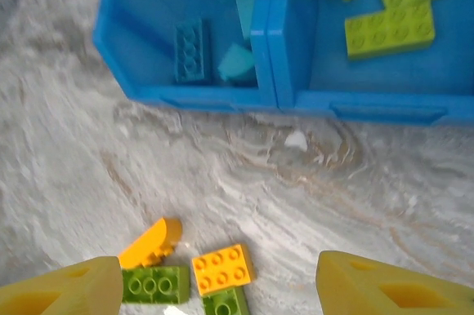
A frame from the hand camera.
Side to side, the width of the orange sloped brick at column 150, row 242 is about 0.030 metres.
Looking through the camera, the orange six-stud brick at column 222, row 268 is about 0.271 metres away.
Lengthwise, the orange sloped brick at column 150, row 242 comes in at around 0.065 metres.
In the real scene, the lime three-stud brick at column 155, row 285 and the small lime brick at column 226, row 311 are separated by 0.068 metres, point to point.
